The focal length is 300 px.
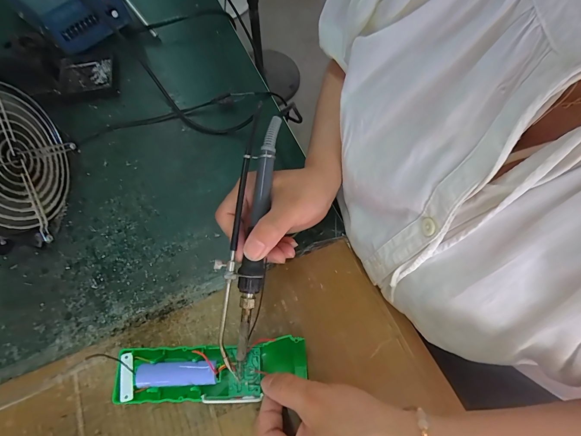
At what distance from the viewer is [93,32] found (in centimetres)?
35.8

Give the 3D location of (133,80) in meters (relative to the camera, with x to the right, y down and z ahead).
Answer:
(-0.202, -0.177, 0.386)

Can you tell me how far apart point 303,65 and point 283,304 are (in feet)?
3.792

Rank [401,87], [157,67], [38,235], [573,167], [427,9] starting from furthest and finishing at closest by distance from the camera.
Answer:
[157,67]
[38,235]
[401,87]
[427,9]
[573,167]

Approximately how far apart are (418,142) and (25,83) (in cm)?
40.1

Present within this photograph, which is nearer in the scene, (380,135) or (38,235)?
(380,135)

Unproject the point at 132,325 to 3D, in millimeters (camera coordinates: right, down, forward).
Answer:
(-150, 103, 286)

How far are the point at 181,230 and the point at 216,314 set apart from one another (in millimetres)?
102

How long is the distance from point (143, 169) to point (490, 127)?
342 mm

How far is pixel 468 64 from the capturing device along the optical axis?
17.9cm

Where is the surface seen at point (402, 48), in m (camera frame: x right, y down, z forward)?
(0.076, -0.114, 0.203)

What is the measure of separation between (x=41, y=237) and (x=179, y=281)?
0.464 feet

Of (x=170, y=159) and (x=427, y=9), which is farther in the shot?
(x=170, y=159)

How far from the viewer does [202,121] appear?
1.344 feet

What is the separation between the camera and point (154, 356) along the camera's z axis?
0.263 m

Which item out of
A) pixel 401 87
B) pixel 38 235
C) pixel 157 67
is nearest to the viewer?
pixel 401 87

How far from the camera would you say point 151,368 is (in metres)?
0.243

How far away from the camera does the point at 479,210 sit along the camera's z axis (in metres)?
0.188

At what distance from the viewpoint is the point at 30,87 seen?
1.083 feet

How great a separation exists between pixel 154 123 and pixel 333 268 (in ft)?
0.932

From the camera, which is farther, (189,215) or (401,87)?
(189,215)

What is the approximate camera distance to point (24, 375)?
0.263m

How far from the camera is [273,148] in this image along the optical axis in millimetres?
248
